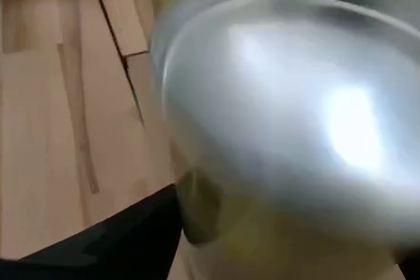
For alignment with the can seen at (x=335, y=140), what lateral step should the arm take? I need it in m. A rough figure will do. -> Right 0.01 metres
